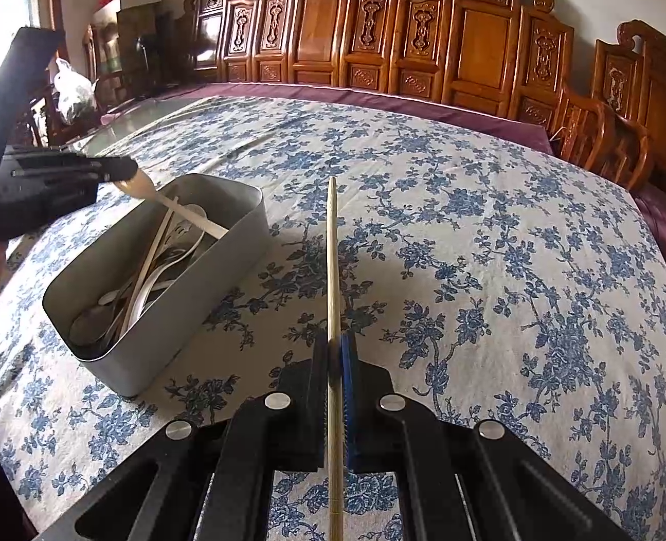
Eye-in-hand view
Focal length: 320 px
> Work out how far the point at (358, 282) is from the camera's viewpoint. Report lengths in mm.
267 mm
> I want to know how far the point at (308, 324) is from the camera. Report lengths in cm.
23.7 cm
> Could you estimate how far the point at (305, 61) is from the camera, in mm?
1192 mm
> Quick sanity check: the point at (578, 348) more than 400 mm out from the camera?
no
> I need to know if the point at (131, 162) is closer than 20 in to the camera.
yes
